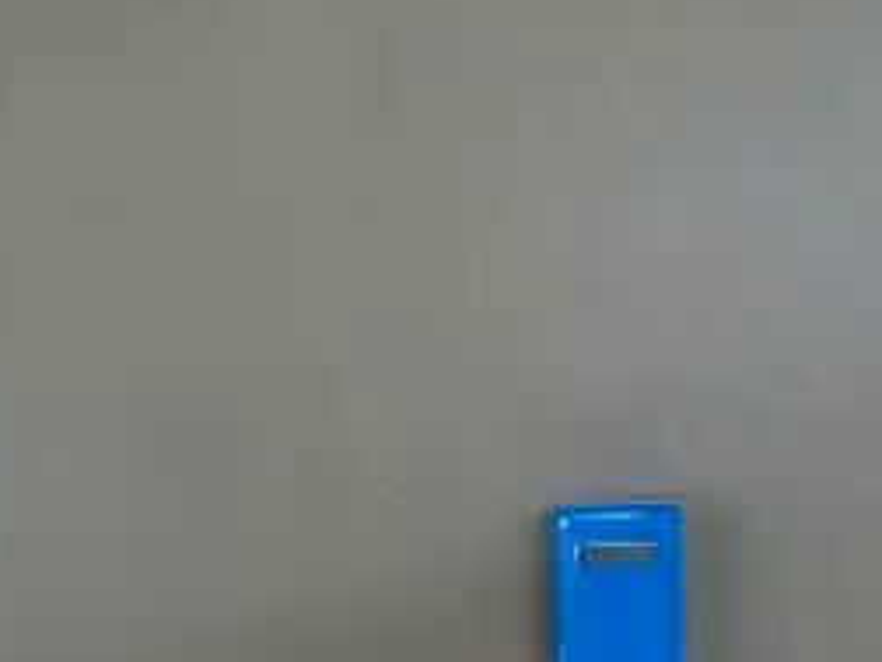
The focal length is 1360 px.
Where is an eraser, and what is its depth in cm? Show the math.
Position in the image: (621, 632)
Opposite edges: (547, 639), (684, 639)
Apparent size = 684 - 547 = 137 px
Actual size ≈ 5.4 cm
Depth = focal length × actual size / apparent size = 1360 × 5.4 / 137 = 53.6 cm
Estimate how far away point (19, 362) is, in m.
0.57
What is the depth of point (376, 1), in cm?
54.9
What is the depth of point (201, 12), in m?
0.55
